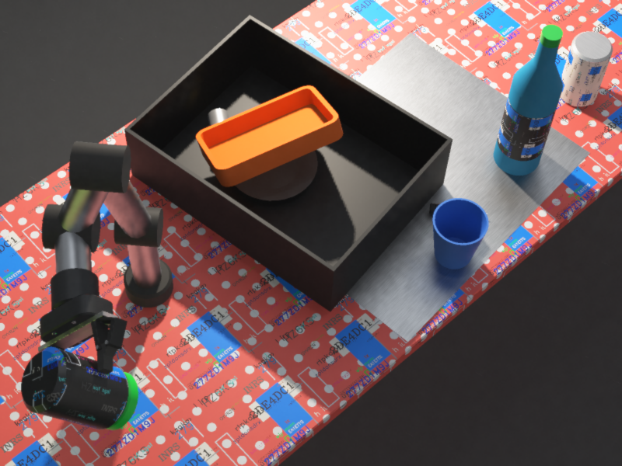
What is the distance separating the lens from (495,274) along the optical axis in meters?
1.865

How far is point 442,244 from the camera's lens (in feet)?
5.934

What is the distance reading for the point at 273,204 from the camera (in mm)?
1919

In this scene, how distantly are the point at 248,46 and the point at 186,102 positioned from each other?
157 millimetres

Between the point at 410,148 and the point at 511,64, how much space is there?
11.40 inches

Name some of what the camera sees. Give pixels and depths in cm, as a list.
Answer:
- tray (269,135): 190.1 cm
- can (585,68): 196.0 cm

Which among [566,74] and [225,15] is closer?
[566,74]

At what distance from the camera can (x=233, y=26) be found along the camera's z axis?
9.850ft

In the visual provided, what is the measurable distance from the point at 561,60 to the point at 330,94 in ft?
1.404

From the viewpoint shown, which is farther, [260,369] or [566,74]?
[566,74]

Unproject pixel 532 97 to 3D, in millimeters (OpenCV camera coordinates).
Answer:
(330, -201, 1804)

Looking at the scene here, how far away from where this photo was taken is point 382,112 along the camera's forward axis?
6.276 ft

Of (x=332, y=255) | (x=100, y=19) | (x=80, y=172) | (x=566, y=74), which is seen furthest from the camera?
(x=100, y=19)

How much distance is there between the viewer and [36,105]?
285.5cm

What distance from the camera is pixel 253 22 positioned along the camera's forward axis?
1973mm

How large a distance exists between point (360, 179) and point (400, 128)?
0.347 feet

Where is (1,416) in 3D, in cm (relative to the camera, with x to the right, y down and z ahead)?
(-43.7, 26.0, 171.8)

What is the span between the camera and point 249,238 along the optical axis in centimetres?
182.3
